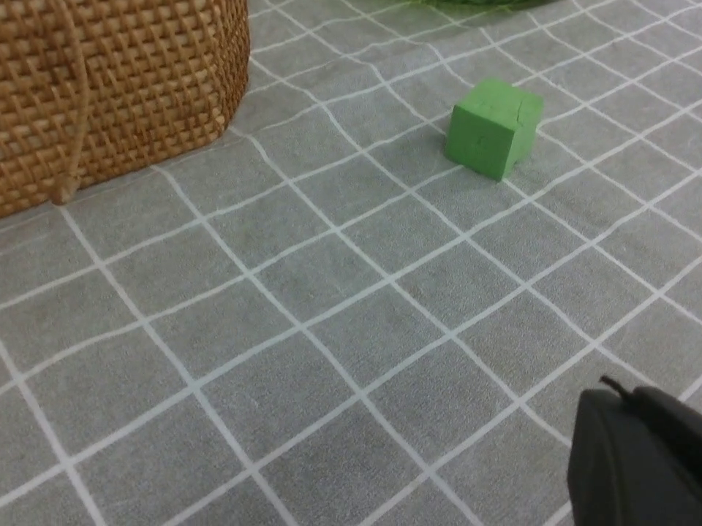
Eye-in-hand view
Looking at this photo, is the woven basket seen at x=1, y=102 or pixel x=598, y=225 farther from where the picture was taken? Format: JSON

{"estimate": "pixel x=598, y=225"}

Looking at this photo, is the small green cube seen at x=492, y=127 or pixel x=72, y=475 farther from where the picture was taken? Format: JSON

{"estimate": "small green cube seen at x=492, y=127"}

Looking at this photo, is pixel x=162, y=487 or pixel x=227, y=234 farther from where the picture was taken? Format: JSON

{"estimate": "pixel x=227, y=234"}

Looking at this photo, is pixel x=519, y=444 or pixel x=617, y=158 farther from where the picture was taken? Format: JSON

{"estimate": "pixel x=617, y=158"}

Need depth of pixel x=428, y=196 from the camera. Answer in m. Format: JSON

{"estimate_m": 0.343}

